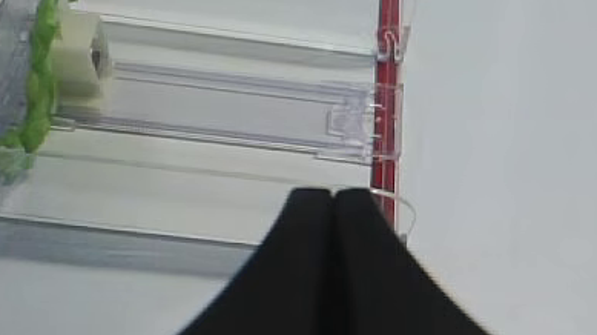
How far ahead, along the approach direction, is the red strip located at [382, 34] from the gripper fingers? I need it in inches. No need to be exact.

10

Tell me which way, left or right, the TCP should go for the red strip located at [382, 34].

right

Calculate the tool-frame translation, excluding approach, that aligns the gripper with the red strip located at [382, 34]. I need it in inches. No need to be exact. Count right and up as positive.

[1, -2]

